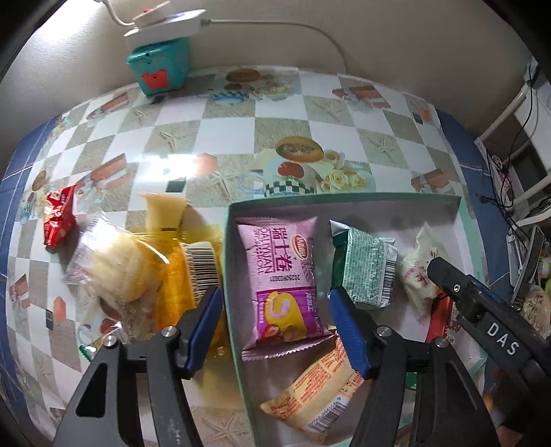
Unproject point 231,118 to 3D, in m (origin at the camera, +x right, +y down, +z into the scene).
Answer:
(-0.052, -0.144, 0.227)

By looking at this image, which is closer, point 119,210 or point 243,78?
point 119,210

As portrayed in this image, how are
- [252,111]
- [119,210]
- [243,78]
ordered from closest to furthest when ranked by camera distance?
[119,210] < [252,111] < [243,78]

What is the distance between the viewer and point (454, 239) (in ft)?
0.684

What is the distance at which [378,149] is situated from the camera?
0.235 m

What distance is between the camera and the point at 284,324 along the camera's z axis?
12.8 cm

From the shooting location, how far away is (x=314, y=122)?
0.777 feet

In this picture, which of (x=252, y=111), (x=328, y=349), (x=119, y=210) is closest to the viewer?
(x=328, y=349)

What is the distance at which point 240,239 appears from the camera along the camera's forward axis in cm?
16.2

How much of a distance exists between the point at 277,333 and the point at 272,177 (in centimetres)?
14.5

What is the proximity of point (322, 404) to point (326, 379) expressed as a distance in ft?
0.067

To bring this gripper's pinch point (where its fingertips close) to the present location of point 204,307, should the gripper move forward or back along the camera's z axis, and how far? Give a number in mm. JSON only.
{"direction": "back", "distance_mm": 39}

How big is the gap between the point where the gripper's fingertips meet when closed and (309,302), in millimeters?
25

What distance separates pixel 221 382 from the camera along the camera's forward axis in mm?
144

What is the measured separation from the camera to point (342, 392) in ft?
0.360

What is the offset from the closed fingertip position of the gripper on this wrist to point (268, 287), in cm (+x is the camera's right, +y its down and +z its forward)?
(-0.4, -0.2, 0.5)

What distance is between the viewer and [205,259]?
14.0 cm

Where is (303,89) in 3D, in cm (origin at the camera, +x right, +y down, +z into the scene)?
(4.4, -22.0, 25.8)

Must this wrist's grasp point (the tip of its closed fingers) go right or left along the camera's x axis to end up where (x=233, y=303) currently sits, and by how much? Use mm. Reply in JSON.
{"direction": "left", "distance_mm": 29}

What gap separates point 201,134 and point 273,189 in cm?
11.3

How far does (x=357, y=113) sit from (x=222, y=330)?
31.4 centimetres

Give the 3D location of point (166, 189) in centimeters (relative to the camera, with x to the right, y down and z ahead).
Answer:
(-10.9, -4.7, 19.0)

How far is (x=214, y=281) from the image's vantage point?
0.139 metres

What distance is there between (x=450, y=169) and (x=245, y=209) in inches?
13.36

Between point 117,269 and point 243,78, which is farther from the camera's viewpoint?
point 243,78

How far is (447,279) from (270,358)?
150 mm
